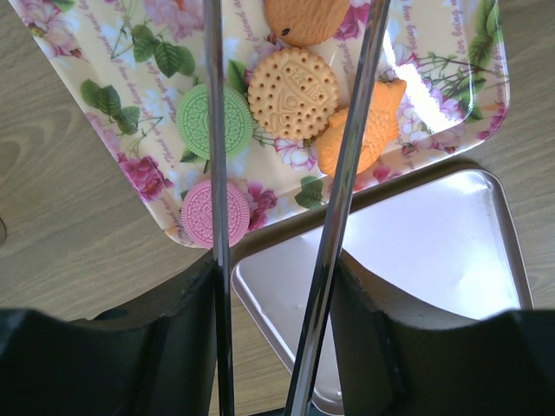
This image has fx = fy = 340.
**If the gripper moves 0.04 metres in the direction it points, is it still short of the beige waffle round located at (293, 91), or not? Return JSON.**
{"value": true}

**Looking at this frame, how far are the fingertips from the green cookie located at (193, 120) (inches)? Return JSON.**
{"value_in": 3.7}

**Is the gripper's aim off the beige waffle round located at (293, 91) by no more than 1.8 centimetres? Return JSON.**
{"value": false}

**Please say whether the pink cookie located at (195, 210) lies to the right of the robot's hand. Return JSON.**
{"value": false}

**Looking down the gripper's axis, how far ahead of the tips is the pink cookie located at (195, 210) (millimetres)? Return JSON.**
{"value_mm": 54}

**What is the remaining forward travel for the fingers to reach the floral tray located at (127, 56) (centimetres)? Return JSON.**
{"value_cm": 10.3}

